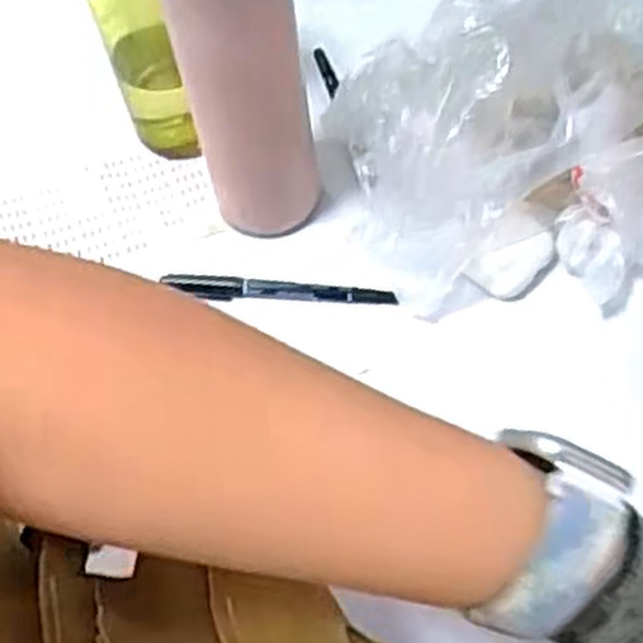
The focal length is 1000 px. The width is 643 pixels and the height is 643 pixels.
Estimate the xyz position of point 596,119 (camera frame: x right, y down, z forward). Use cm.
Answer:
(14.6, -10.7, 52.7)

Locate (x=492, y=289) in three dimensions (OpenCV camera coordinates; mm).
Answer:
(100, -19, 579)

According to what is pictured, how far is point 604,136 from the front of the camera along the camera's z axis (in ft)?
1.72

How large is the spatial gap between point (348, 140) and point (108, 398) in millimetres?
369

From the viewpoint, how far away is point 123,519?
289 millimetres

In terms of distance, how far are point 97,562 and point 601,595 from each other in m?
0.19

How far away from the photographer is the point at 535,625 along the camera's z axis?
0.31 metres

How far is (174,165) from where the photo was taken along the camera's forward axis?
659 millimetres

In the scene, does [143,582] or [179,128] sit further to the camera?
[179,128]

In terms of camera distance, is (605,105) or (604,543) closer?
(604,543)

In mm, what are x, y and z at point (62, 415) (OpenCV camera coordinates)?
(-68, 25, 268)

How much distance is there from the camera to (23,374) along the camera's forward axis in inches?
10.34

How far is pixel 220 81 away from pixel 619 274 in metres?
0.25

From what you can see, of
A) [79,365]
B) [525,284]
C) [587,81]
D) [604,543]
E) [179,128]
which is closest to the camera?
[79,365]

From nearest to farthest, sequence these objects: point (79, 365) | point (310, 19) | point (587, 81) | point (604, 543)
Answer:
point (79, 365) < point (604, 543) < point (587, 81) < point (310, 19)

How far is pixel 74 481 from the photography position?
0.28 meters

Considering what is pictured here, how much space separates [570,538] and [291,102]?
0.32 m

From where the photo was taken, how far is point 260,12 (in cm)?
48.1

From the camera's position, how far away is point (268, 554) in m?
0.30

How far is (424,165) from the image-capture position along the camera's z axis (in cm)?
54.3

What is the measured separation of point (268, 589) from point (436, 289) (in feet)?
0.75

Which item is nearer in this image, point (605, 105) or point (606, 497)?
point (606, 497)

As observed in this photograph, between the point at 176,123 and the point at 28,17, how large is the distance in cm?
23.0
